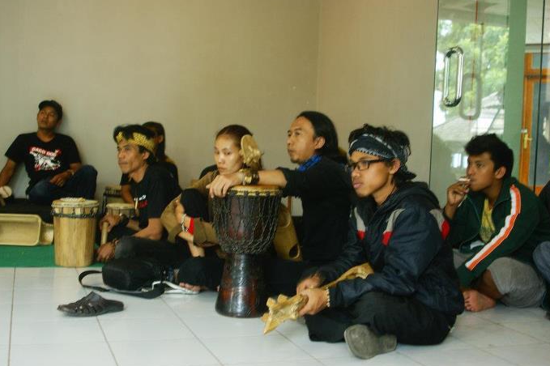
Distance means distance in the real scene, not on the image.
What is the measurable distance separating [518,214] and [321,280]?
1372 mm

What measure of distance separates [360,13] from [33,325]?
182 inches

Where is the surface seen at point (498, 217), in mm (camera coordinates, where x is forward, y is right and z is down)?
(3909, 1252, 193)

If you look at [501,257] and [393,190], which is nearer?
[393,190]

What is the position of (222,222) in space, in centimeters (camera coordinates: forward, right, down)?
(343, -26, 19)

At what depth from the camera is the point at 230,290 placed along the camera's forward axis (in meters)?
3.42

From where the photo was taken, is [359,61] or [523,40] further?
[359,61]

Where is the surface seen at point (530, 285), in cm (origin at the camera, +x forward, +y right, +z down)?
(378, 139, 55)

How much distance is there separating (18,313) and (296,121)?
1.72m

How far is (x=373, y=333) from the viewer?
9.12ft

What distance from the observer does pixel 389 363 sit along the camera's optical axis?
107 inches

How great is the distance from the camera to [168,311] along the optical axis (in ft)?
11.4

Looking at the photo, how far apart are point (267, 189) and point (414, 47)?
2.84 meters

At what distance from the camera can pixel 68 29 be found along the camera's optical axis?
702 cm

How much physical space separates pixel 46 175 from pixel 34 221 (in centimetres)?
93

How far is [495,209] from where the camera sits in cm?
392

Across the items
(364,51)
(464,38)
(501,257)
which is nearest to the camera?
(501,257)

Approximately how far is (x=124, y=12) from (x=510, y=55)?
425 cm

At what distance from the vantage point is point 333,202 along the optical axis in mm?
3762

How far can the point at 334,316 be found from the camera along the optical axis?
2.96 metres

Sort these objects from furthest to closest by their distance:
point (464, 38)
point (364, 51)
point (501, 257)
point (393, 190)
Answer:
point (364, 51), point (464, 38), point (501, 257), point (393, 190)

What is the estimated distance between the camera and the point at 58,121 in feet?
22.6

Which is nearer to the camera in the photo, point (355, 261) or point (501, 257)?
point (355, 261)
